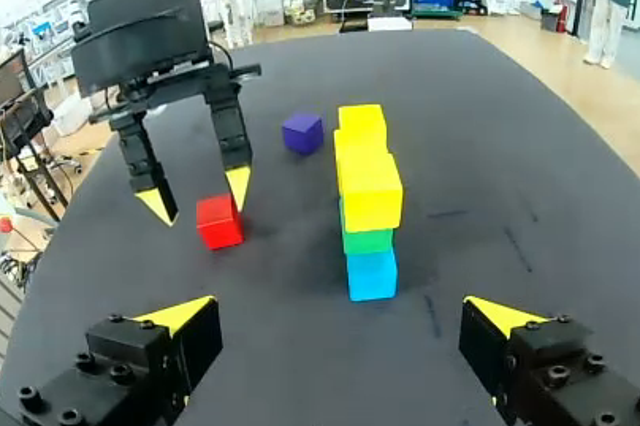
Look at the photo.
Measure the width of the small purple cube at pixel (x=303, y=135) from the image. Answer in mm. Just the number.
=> 42
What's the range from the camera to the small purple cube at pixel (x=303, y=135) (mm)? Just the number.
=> 327
